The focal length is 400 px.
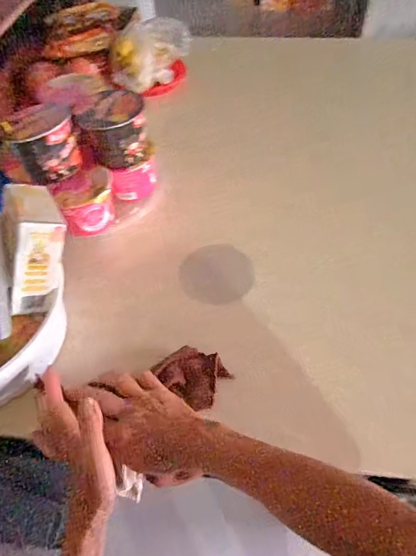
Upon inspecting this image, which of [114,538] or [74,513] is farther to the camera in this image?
[114,538]

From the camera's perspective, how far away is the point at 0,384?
44.0cm

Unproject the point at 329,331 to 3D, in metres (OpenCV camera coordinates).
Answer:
(0.205, 0.090, 0.676)

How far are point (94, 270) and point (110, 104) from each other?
0.24m

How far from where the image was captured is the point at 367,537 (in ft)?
1.02

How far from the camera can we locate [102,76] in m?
0.81

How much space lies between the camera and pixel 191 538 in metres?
1.17

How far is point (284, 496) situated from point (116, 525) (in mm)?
1029

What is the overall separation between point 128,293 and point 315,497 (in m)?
0.35

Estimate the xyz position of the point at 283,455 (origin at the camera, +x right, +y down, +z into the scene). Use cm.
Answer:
(6.8, 16.0, 36.0)

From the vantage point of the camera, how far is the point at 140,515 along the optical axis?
1190mm

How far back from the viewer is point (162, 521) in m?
1.19

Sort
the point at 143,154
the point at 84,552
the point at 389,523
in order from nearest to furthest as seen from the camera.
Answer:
the point at 389,523 < the point at 84,552 < the point at 143,154

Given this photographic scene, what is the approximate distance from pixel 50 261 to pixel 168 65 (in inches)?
25.05

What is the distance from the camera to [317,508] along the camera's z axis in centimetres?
33.5

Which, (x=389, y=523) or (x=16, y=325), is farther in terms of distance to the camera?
(x=16, y=325)

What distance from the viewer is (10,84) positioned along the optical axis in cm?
78.6

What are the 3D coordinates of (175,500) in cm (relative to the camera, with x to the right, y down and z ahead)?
(-9.9, 67.2, 121.0)

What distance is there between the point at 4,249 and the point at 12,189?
65 millimetres

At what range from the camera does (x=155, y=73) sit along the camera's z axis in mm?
845

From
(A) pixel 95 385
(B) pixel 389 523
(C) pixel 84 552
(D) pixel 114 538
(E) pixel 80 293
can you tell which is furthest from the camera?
(D) pixel 114 538
